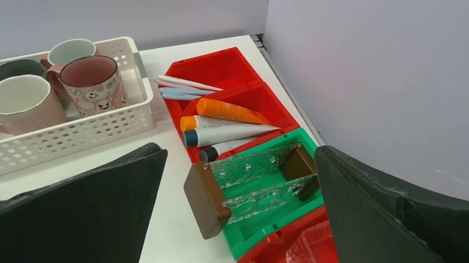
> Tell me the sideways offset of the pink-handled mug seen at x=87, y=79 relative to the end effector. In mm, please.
left 245
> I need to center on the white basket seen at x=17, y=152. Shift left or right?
left
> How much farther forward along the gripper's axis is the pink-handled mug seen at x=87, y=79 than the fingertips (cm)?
22.6
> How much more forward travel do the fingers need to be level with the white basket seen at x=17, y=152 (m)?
0.128
